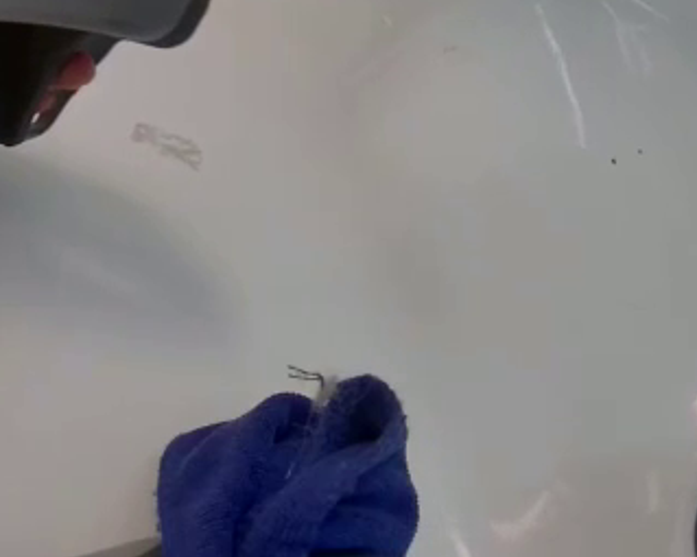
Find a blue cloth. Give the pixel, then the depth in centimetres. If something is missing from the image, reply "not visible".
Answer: [287, 503], 6.9 centimeters
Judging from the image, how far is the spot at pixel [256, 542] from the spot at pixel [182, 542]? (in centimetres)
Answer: 2.0 centimeters
